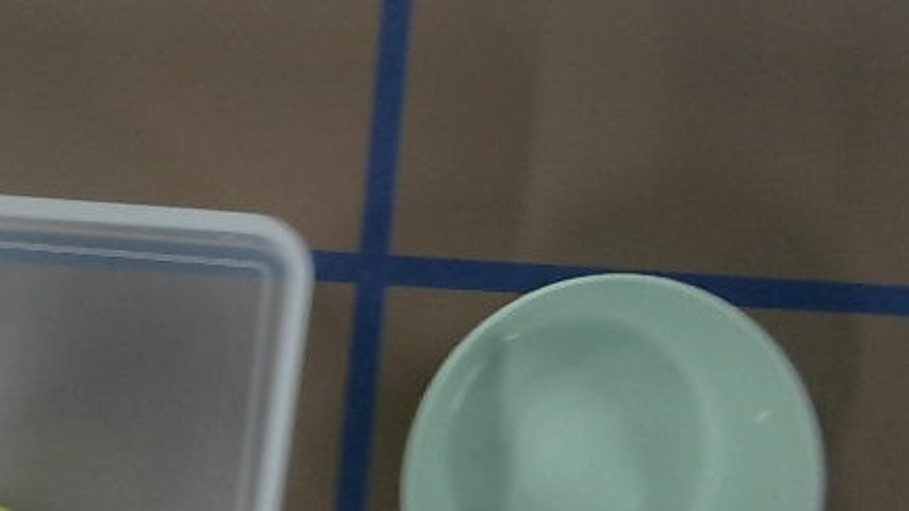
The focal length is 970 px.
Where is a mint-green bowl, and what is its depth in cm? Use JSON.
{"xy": [613, 464], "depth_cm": 31.7}
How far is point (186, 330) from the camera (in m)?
0.317
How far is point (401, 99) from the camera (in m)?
0.320
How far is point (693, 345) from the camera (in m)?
0.302
